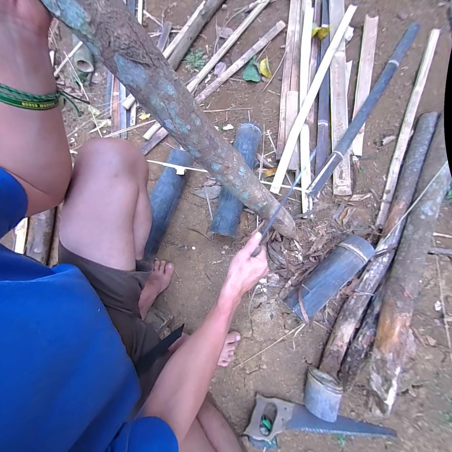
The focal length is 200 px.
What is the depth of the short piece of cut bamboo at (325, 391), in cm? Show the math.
Opposite edges: (327, 373), (317, 417)
True size ~ 13.0 cm
Apparent size = sqrt((327 - 317)**2 + (417 - 373)**2) = 45 px
Depth = focal length * true size / apparent size = 200 * 13.0 / 45 = 57.8 cm
